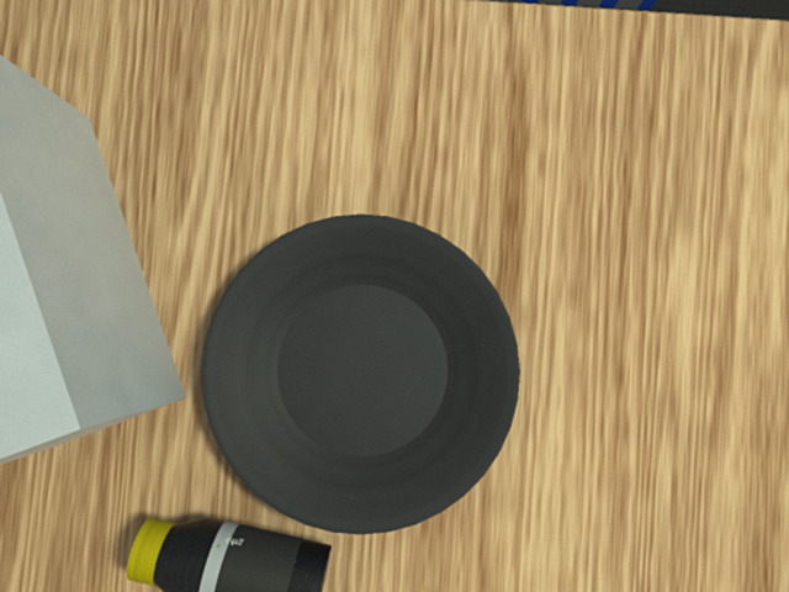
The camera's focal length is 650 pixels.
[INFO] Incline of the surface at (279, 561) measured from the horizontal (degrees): 44
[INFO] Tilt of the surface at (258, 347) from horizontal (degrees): 27
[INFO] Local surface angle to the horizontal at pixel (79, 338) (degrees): 90
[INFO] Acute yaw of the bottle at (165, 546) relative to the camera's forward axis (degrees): 75
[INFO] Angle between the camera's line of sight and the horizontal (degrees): 86
